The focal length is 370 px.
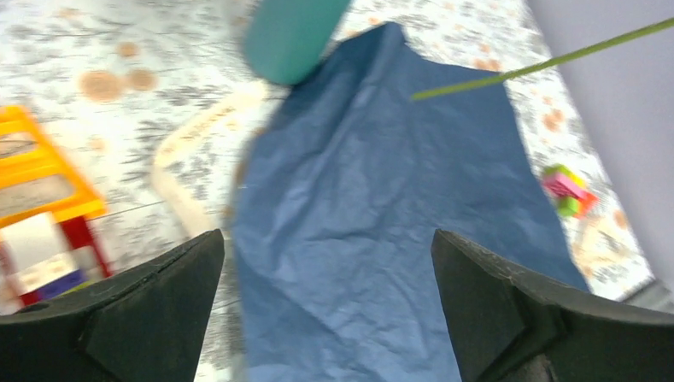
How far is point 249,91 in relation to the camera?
455 millimetres

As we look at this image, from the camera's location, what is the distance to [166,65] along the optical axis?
0.421 meters

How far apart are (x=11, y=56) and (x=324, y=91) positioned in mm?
313

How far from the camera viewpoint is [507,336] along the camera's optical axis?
0.086 m

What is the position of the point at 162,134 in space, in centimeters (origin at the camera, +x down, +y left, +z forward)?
(-6.1, 18.9, 39.5)

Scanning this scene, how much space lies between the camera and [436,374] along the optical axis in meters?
0.443

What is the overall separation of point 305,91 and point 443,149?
9.52 inches

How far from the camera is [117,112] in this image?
382 millimetres

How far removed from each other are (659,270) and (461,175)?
509 mm

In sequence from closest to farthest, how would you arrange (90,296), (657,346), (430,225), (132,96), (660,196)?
1. (657,346)
2. (90,296)
3. (132,96)
4. (430,225)
5. (660,196)

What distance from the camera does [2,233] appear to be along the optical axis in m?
0.263

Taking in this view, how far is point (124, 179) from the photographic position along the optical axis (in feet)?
1.199

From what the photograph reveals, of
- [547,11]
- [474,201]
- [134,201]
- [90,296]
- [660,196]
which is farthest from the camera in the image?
[547,11]

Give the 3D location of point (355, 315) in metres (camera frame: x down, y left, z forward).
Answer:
(0.145, -0.022, 0.425)

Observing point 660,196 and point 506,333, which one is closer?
point 506,333

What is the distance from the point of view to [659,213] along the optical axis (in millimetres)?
711

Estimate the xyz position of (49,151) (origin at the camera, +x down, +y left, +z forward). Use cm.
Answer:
(-3.6, 26.0, 32.8)

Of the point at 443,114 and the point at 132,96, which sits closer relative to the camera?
the point at 132,96

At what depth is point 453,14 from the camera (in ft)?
2.286

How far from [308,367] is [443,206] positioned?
0.291 meters

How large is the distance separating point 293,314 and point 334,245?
9.3cm

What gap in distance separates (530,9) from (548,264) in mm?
595

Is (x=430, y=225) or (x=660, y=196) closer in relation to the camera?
(x=430, y=225)
